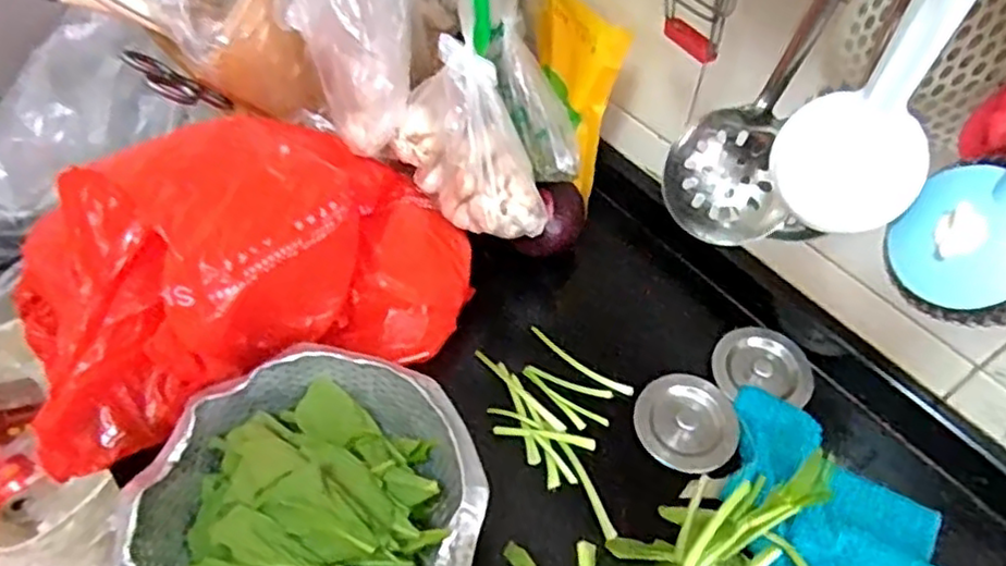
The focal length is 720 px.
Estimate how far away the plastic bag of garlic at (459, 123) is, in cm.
56.8
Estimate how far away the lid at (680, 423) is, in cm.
60.2
